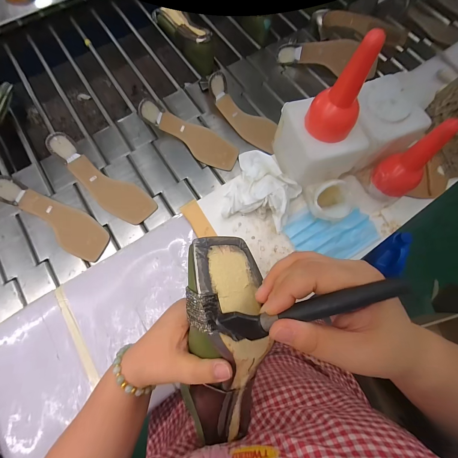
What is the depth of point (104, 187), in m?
0.477
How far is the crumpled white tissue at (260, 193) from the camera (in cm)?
43.9
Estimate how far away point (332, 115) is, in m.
0.304
